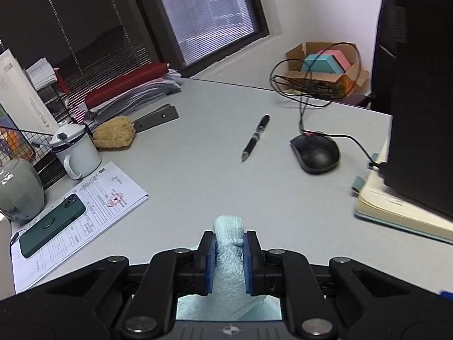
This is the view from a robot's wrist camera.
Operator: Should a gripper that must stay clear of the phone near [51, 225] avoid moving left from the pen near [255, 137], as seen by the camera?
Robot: yes
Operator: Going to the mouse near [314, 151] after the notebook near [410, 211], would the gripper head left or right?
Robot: left
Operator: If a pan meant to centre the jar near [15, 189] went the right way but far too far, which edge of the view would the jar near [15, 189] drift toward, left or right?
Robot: right
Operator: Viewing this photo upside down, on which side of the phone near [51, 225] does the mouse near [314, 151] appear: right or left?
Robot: left
